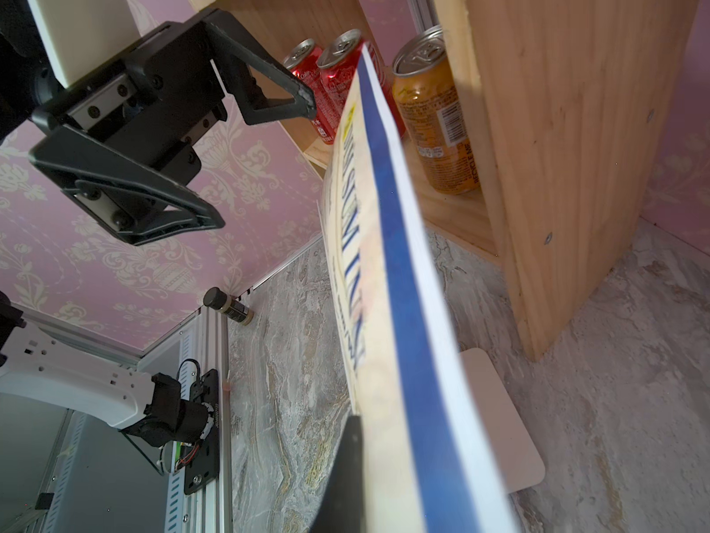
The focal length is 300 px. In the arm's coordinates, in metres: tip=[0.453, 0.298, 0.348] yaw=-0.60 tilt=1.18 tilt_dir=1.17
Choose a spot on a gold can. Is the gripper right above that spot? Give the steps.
Gold can: at (424, 87)
Spot straight below the gripper: (490, 494)
Error right in the picture ≈ 0.045 m (as if seen from straight overhead; perspective puts the point's pixel left of the landing spot)
Error up in the picture ≈ 0.200 m
Picture right, in the arm's axes = (cos(yaw), sin(yaw)) = (cos(-0.60), sin(-0.60)) = (0.825, -0.565)
Picture up, in the arm's axes = (-sin(yaw), cos(yaw)) = (0.565, 0.825)
Move = error right × picture right + error up × picture up = 0.045 × (0.825, -0.565) + 0.200 × (0.565, 0.825) = (0.150, 0.140) m
Goal = tip + move = (0.453, 0.298) + (0.150, 0.140) = (0.603, 0.438) m
Distance to move = √(0.150² + 0.140²) = 0.205 m
Lined up (within 0.02 m)? 0.205 ≥ 0.02, so no
